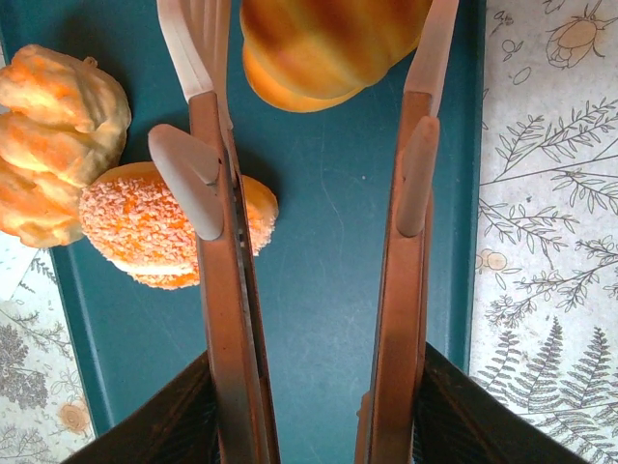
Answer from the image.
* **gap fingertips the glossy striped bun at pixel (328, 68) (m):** 0.11
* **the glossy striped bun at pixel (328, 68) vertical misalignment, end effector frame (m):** 0.06 up
